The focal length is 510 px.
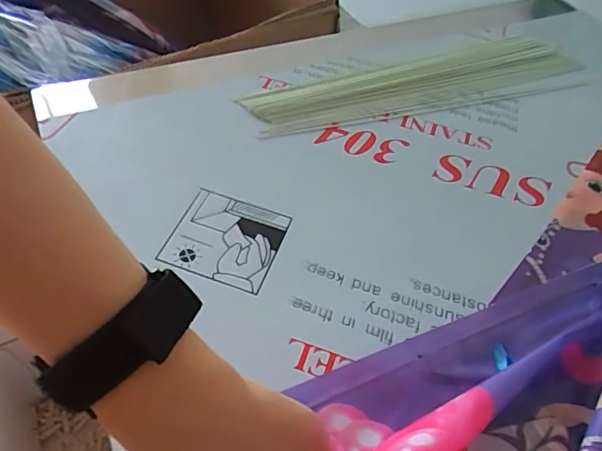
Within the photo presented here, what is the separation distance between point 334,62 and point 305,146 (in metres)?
0.160

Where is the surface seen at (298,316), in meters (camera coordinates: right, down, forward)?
(-0.002, 0.071, 0.393)

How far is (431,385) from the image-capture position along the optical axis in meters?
0.365

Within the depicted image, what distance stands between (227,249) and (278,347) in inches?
4.01

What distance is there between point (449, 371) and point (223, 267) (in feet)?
0.637

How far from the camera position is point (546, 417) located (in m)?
0.354

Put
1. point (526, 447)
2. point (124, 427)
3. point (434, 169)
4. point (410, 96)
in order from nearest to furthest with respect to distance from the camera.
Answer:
point (124, 427) < point (526, 447) < point (434, 169) < point (410, 96)

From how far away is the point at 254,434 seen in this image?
0.723ft

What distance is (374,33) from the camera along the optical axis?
2.257ft

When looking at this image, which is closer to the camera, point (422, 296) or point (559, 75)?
point (422, 296)

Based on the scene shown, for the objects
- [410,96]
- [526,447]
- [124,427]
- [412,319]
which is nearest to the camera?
[124,427]

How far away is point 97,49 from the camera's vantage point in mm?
731

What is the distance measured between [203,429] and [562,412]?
0.892ft

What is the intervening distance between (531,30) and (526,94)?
0.193 meters

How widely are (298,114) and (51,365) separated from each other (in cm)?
41.5

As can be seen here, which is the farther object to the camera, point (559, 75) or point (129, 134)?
point (559, 75)

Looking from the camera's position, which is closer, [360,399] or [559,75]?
[360,399]

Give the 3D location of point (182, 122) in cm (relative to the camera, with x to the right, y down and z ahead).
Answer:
(-12.8, -11.1, 54.5)

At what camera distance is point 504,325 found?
398mm

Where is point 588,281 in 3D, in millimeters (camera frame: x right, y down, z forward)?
(241, 47, 427)

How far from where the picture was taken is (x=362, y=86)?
603 mm

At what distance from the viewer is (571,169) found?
1.766 ft

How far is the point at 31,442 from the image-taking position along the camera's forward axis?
16.23 inches
